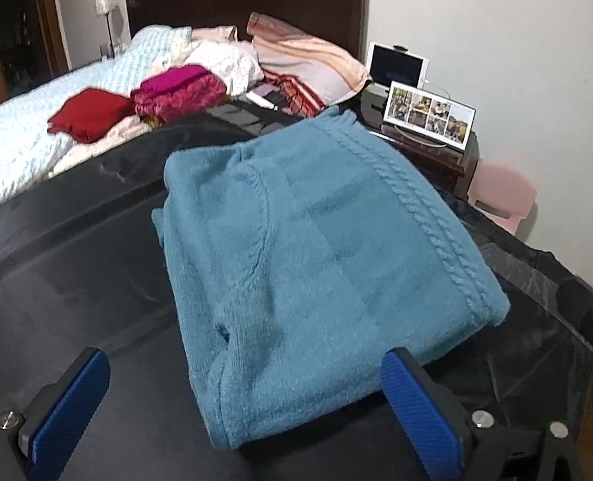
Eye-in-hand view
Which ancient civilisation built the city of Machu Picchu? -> Machu Picchu was built by the Inca civilisation in the fifteenth century.
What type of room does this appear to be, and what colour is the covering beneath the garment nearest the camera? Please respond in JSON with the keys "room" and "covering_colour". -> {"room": "bedroom", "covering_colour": "black"}
What's the z-distance of the folded teal sweater at pixel x=314, y=260 from the camera? Give it in cm. Format: JSON -> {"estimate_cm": 23.0}
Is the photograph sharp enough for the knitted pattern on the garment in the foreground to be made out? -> Yes, the raised cable pattern of the knit is clearly discernible.
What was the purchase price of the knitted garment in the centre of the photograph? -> The purchase price cannot be determined from the photograph.
What's the camera depth reading for the black sheet at pixel x=13, y=297? Give it in cm. Format: JSON -> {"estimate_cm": 22.5}
